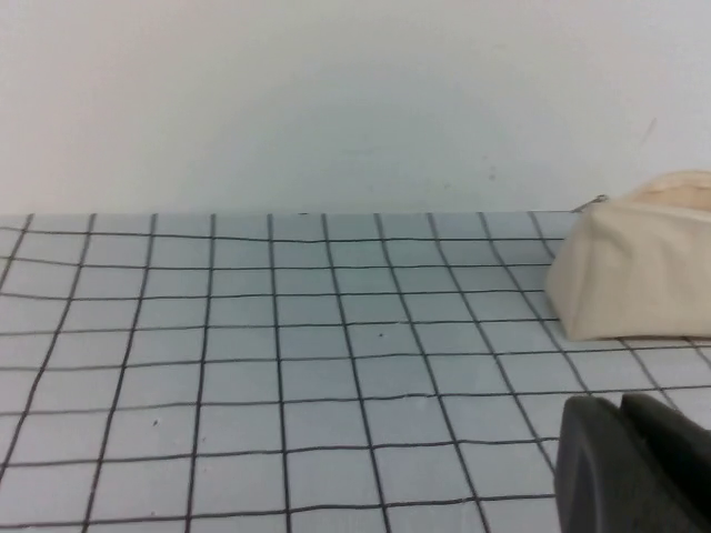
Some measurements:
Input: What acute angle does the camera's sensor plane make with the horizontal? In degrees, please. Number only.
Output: 59
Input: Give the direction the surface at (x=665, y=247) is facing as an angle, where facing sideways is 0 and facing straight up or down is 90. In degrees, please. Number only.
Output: 10
